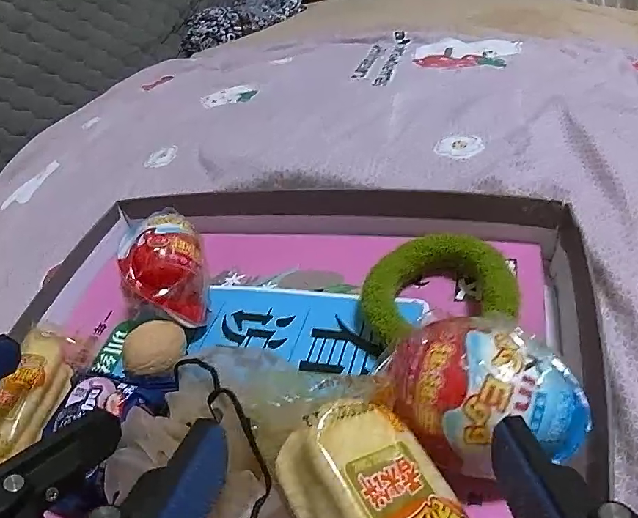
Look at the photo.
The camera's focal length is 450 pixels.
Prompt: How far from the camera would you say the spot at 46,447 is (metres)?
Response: About 0.108 metres from the camera.

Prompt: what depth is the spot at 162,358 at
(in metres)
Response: Maybe 0.194 metres.

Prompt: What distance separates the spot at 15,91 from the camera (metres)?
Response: I'd estimate 0.649 metres.

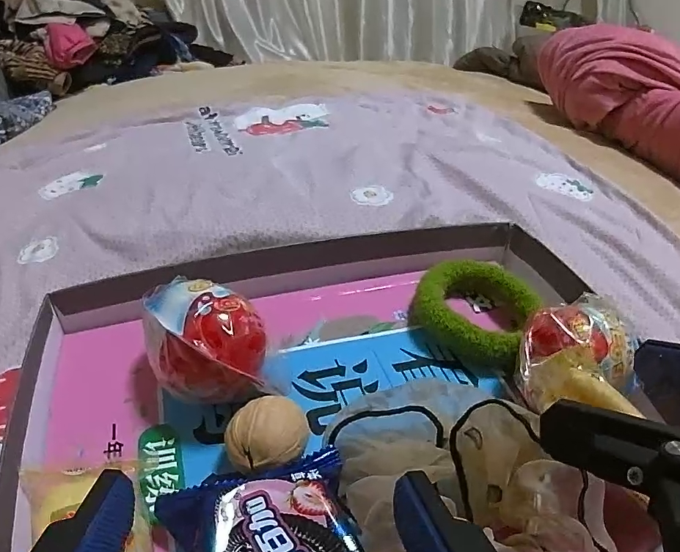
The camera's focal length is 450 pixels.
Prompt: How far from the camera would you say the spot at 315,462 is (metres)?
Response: About 0.149 metres from the camera.

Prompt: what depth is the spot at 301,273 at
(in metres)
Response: Maybe 0.271 metres.

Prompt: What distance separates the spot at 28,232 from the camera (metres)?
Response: I'd estimate 0.327 metres.

